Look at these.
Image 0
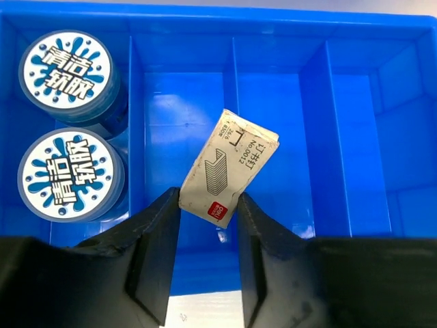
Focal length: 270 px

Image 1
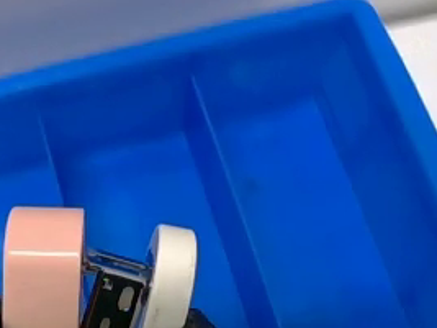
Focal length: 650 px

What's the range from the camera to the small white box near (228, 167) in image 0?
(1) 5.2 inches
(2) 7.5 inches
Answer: 1
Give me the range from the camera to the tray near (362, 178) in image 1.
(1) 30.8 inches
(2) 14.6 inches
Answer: 2
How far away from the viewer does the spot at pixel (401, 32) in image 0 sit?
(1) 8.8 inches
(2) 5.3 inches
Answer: 1
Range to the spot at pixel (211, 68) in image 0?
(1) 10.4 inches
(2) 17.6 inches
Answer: 1
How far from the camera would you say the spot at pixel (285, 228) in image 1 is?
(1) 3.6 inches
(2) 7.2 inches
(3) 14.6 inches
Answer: 3
